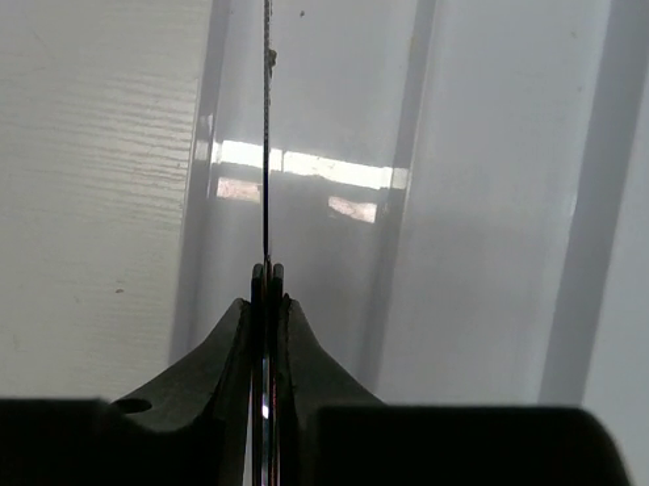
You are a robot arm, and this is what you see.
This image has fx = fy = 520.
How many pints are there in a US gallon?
8 pints
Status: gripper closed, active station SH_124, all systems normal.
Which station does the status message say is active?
SH_124
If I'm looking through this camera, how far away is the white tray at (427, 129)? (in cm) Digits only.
22.2
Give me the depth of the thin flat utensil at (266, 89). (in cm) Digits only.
21.5
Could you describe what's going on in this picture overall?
A dark two-fingered gripper reaches in from the bottom and holds a thin, flat object seen edge-on. Behind it is a glossy white surface with raised ridges, with a pale, grained surface to the left. Bright patches of light reflect off the shiny part.
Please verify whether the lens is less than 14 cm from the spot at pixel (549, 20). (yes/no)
No.
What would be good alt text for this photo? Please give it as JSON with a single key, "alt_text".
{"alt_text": "A dark gripper holding a thin, flat object edge-on above a glossy white ridged surface"}
